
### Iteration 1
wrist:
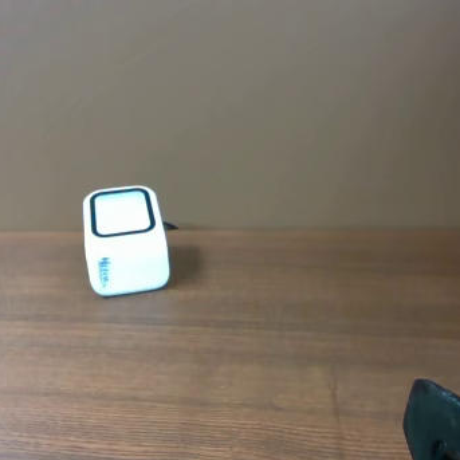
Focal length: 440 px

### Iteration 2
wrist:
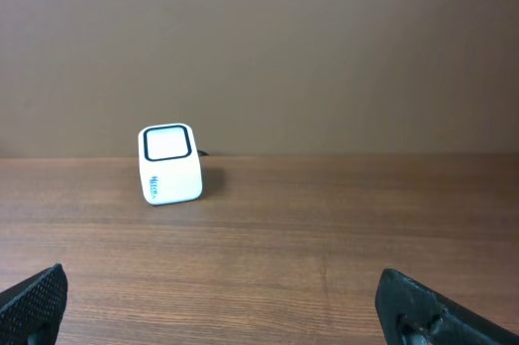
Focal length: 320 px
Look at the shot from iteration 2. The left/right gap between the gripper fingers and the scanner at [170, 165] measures 8cm left.
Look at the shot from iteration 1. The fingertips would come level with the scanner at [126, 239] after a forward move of 36cm.
